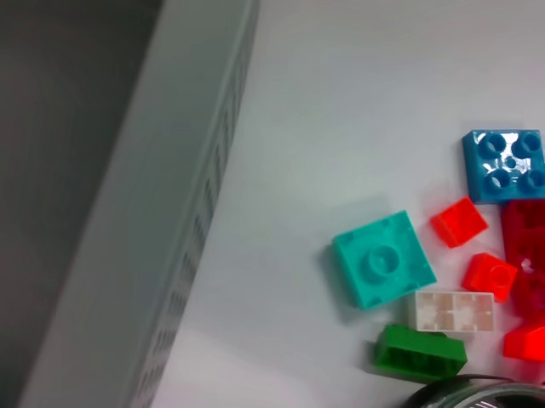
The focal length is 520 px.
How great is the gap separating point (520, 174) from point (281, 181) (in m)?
0.101

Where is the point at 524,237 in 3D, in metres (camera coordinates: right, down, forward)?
(0.107, 0.012, 0.218)

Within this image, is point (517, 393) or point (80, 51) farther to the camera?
point (80, 51)

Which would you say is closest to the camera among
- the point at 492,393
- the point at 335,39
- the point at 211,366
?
the point at 492,393

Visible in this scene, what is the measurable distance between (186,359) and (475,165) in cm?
14.3

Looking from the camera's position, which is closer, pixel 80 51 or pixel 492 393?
pixel 492 393

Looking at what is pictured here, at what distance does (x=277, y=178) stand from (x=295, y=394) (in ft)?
0.287

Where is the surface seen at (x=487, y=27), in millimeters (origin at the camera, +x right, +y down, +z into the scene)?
(102, -84, 242)

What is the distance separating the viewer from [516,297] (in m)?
0.215

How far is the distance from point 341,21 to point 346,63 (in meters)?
0.020

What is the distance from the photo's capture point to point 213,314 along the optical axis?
0.677 ft

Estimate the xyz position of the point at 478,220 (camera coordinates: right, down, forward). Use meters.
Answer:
(0.085, 0.005, 0.212)

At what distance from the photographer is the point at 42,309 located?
199 mm

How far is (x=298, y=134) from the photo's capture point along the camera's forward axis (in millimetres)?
225

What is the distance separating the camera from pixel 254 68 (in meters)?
0.229

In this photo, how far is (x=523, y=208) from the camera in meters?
0.220

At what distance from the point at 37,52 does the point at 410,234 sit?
17.1cm

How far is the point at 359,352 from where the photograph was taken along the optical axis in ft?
0.682

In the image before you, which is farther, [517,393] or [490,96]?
[490,96]

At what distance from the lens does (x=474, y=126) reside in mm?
232

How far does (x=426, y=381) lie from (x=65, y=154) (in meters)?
0.170

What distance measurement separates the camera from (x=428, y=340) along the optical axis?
0.654ft

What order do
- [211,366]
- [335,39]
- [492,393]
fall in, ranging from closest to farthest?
[492,393] → [211,366] → [335,39]
